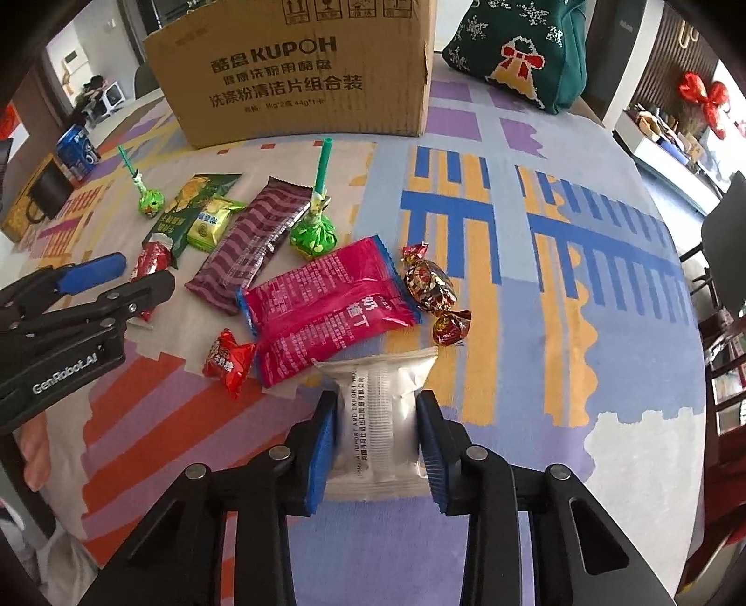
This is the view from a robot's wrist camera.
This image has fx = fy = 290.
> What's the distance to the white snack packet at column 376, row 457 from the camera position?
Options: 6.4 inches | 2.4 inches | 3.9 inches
3.9 inches
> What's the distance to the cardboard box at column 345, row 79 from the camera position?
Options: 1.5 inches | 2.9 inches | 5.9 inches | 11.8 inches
5.9 inches
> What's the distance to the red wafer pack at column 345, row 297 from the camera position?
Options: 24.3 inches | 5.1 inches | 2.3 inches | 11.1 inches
5.1 inches
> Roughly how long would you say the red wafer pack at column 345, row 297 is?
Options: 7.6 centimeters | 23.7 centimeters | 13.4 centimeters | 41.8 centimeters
7.6 centimeters
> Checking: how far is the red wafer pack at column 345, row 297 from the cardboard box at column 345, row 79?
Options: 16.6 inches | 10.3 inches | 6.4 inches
6.4 inches
